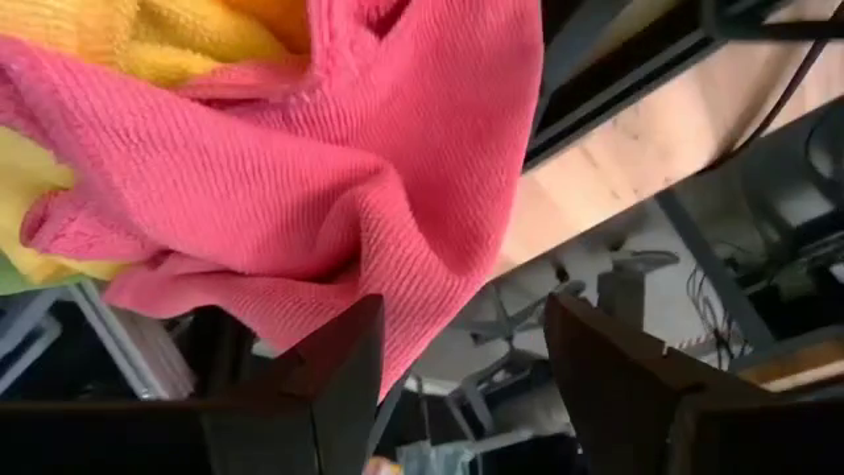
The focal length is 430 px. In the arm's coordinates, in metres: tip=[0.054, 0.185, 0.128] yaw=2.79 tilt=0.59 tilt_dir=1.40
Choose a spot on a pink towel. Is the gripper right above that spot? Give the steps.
Pink towel: at (303, 185)
Where the gripper would land: (439, 142)
Error right in the picture: about -0.045 m
Error up in the picture: about 0.000 m
Picture right, in the arm's axes = (cos(yaw), sin(yaw)) = (cos(2.79), sin(2.79)) = (-0.939, 0.344)
Picture up, in the arm's axes = (-sin(yaw), cos(yaw)) = (-0.344, -0.939)
Move = error right * picture right + error up * picture up = -0.045 * (-0.939, 0.344) + 0.000 * (-0.344, -0.939) = (0.042, -0.015) m
Goal = tip + move = (0.054, 0.185) + (0.042, -0.015) = (0.096, 0.170) m
Length of the move = sqrt(0.042^2 + (-0.015)^2) = 0.045 m
Lined up (within 0.02 m)? 0.045 >= 0.02, so no
